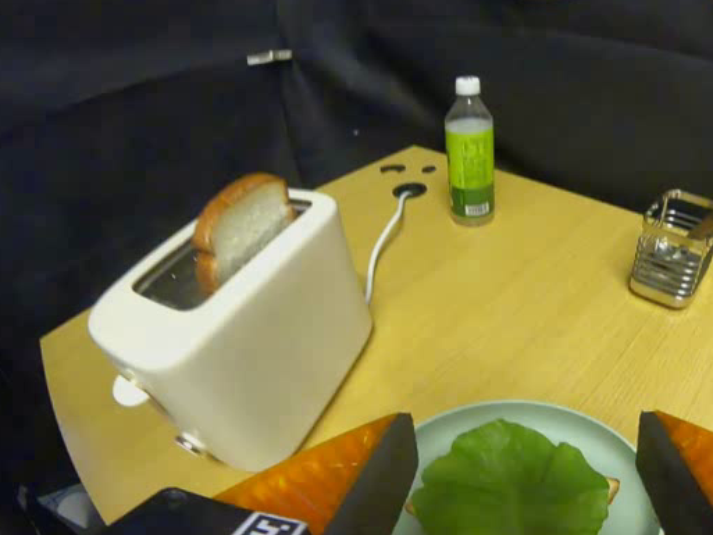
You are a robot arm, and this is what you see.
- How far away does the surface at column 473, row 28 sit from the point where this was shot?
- around 24.4 inches
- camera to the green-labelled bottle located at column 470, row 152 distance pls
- around 20.7 inches
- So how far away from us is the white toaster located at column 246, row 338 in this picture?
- around 11.5 inches
